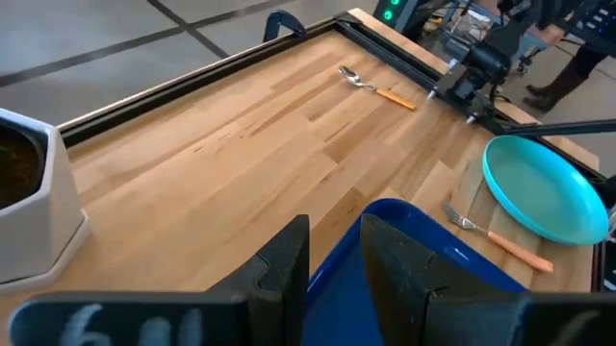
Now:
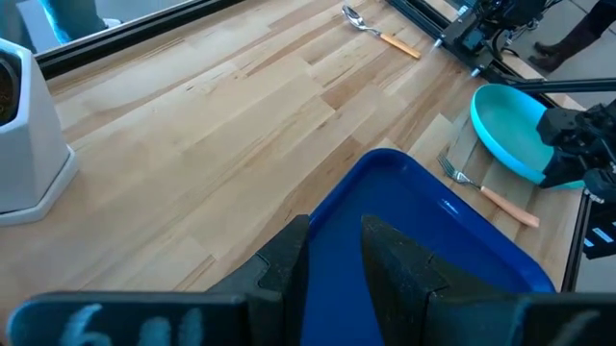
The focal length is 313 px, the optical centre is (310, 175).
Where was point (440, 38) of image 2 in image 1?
[433, 90]
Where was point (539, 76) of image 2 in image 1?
[533, 120]
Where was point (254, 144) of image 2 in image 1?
[260, 200]
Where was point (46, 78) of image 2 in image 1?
[67, 146]
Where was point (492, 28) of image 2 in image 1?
[481, 78]
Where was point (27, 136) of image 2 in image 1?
[47, 205]
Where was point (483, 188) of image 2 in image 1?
[490, 233]
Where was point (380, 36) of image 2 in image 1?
[376, 91]
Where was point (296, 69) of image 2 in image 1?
[298, 126]
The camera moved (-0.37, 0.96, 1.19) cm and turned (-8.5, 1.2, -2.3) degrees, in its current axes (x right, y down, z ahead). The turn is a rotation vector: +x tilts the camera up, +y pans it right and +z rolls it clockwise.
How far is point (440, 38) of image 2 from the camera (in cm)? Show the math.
Same point in image 1: (433, 90)
Lens distortion: small
With the camera's turn undone = (433, 90) rotated by (8.5, -1.2, 2.3) degrees = (436, 44)
Disparity in y = 44 − 38 = 6 px, too small to triangulate
Depth ≈ 70.2 cm
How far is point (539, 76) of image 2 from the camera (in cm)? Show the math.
Same point in image 1: (533, 120)
Lens distortion: small
With the camera's turn undone = (533, 120) rotated by (8.5, -1.2, 2.3) degrees = (534, 81)
Disparity in x = 534 − 539 = -5 px, too small to triangulate
Depth ≈ 78.0 cm
